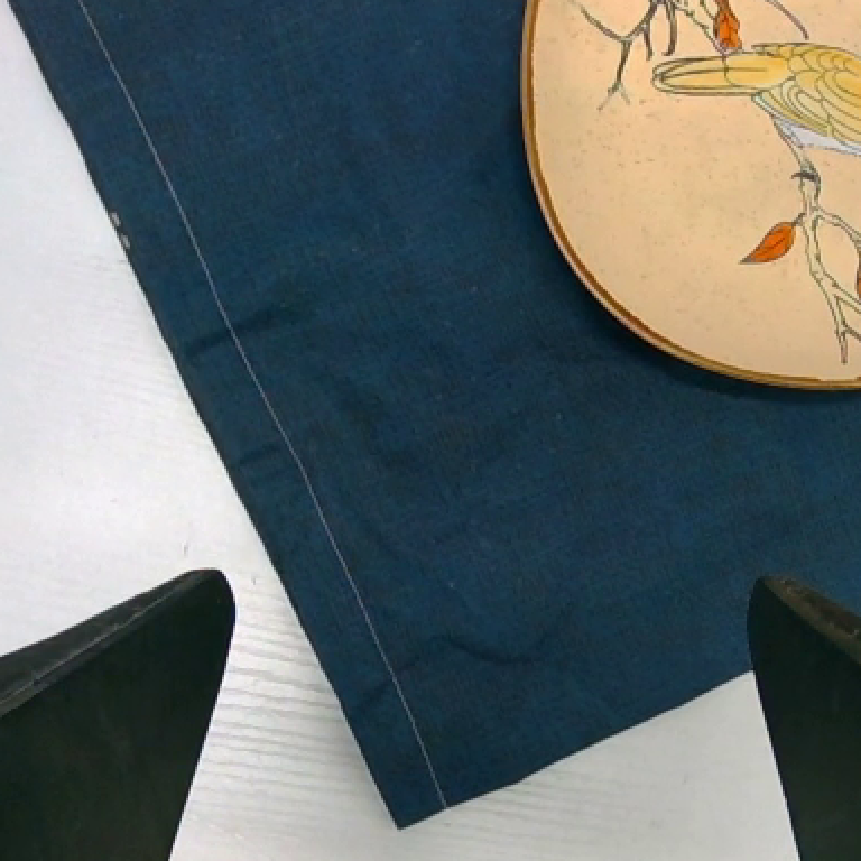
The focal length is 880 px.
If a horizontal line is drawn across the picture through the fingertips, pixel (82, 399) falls above it.
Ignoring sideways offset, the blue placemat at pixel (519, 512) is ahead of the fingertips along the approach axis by 10.2 centimetres.
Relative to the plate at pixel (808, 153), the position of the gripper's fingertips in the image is lower.
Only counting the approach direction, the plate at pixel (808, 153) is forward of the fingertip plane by 20.0 centimetres.
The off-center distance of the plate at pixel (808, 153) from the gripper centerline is 10.3 centimetres right.
